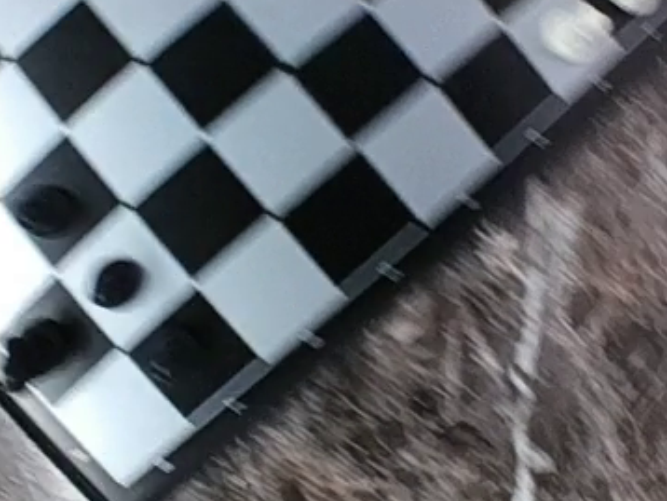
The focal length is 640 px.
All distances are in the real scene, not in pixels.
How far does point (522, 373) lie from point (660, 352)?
6.0cm

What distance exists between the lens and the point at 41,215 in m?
0.18

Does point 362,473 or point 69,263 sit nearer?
point 69,263

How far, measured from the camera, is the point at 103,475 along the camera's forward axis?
0.19 meters

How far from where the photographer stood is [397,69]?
7.57 inches

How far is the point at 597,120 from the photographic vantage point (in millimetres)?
217

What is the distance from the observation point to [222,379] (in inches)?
7.59

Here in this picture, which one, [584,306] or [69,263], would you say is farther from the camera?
[584,306]

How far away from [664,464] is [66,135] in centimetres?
25.5

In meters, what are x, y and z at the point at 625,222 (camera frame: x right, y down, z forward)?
(0.108, -0.010, 0.220)

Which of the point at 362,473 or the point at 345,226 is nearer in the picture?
the point at 345,226

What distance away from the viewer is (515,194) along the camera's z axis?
0.20 metres

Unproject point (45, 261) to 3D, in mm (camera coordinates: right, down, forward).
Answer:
(-89, 4, 185)

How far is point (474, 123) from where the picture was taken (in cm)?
19.6

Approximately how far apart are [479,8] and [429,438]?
14.7 centimetres

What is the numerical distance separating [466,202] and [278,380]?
0.08 metres

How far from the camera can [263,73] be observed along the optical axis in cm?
18.8

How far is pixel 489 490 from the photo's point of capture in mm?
222

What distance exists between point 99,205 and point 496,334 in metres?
0.14

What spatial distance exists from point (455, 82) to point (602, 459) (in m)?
0.15

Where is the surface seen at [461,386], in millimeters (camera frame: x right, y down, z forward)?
(45, 48, 218)
